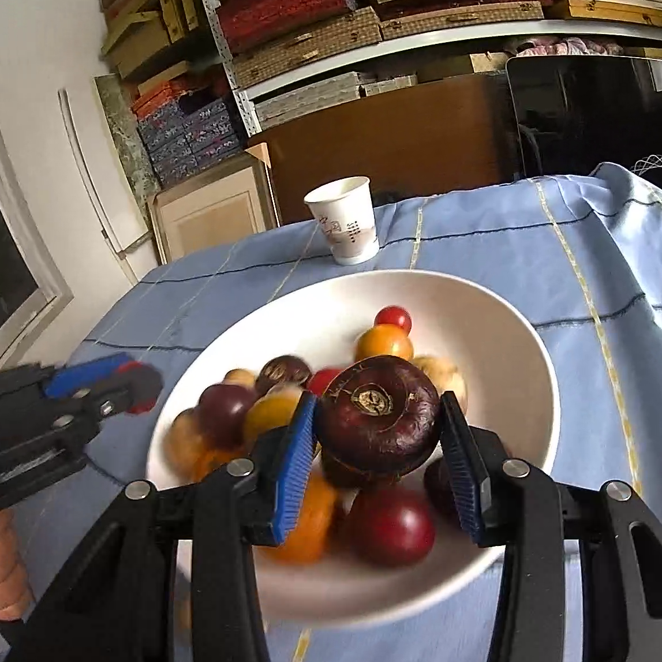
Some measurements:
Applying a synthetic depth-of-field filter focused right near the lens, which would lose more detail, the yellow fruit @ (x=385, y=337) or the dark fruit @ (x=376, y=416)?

The yellow fruit.

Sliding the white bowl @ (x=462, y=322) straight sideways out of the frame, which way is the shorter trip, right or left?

Right.

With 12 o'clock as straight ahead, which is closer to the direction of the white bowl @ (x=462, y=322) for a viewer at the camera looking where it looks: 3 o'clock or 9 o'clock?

3 o'clock.

